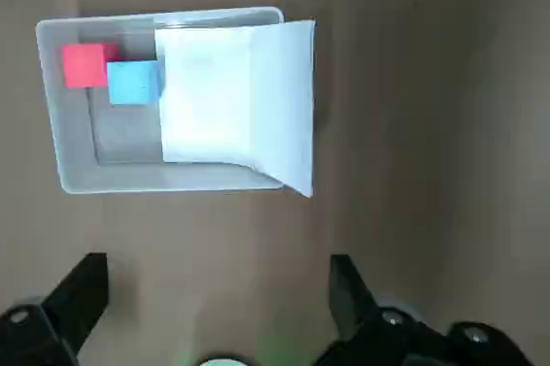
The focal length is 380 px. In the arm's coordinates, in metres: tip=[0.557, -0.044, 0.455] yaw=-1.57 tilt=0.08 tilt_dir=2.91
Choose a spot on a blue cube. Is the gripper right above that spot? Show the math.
Blue cube: pixel (134, 83)
Going straight down, the gripper lands at: (245, 111)
Offset right in the picture ≈ -0.157 m
Offset up in the picture ≈ 0.050 m
Picture right, in the arm's axes = (cos(yaw), sin(yaw)) = (cos(-1.57), sin(-1.57)) = (0.001, -1.000)
Picture up, in the arm's axes = (-sin(yaw), cos(yaw)) = (1.000, 0.001)
Move = offset right · picture right + offset up · picture up = -0.157 · (0.001, -1.000) + 0.050 · (1.000, 0.001) = (0.050, 0.157) m
New position = tip + move = (0.557, -0.044) + (0.050, 0.157) = (0.607, 0.113) m
Distance to move = √(0.050² + 0.157²) = 0.165 m
Lined up (within 0.02 m)? 0.165 ≥ 0.02, so no
